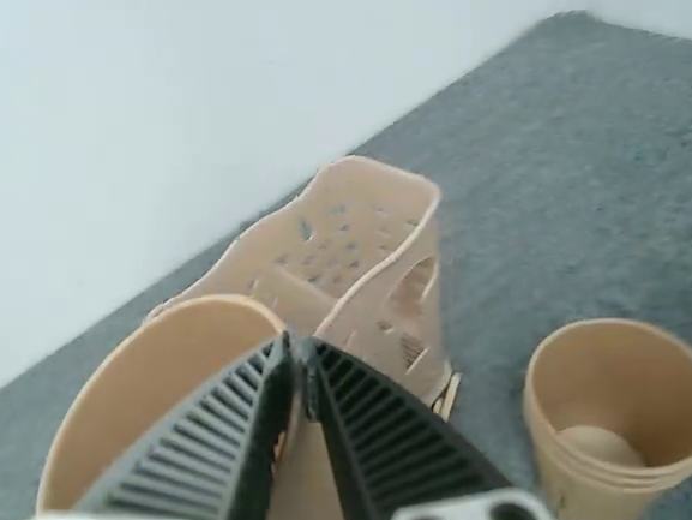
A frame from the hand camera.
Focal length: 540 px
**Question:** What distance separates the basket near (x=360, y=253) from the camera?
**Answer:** 12.9in

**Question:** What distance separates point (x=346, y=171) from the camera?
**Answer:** 11.7in

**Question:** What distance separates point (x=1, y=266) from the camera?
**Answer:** 16.2in

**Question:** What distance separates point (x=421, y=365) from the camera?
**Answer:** 13.0in

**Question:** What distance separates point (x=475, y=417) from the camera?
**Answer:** 13.8in

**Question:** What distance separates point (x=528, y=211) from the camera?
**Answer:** 18.4in

